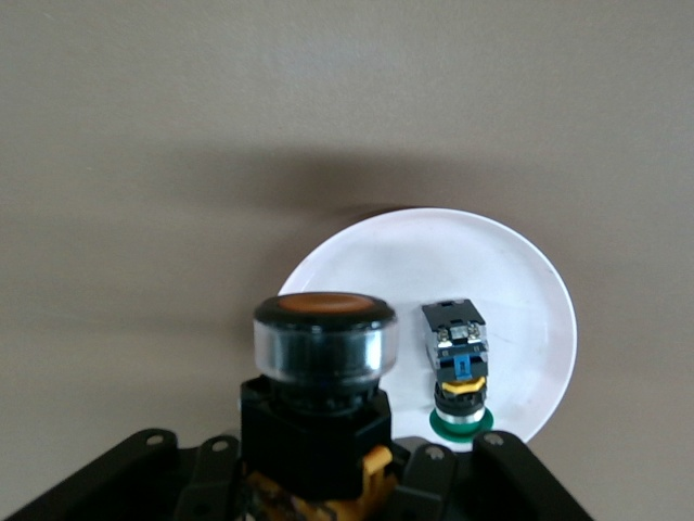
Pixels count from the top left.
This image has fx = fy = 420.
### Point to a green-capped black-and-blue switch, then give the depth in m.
x=457, y=363, 0.23 metres

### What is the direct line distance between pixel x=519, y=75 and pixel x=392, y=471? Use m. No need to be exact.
Looks like 0.21 metres.

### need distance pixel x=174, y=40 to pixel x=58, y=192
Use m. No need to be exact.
My estimate is 0.11 metres.

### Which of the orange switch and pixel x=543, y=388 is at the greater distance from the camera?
Pixel x=543, y=388 lies farther out.

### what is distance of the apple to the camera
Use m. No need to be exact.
I'd need a view that shows the apple, and this one doesn't.

